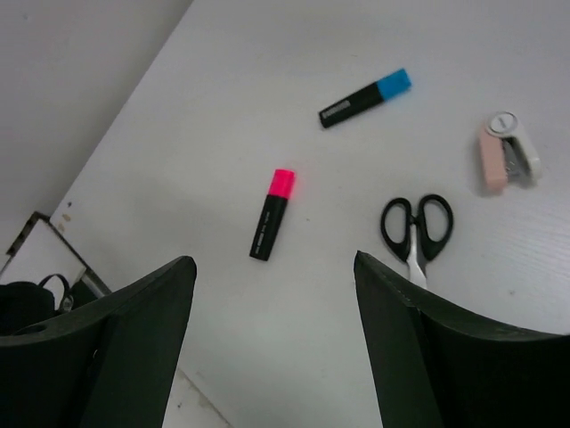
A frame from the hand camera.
camera depth of the point at <403, 396>:
8.9 cm
direct distance the point at <403, 396>–the point at <191, 328>:
35.2 cm
farther from lens, the point at <203, 129> or the point at <325, 126>:
the point at <203, 129>
spatial distance the point at <326, 36> to the point at <134, 187>:
35.7 cm
the point at <462, 226> or the point at <326, 36> in front:
the point at <462, 226>
range to the point at <191, 328>:
40.2 cm
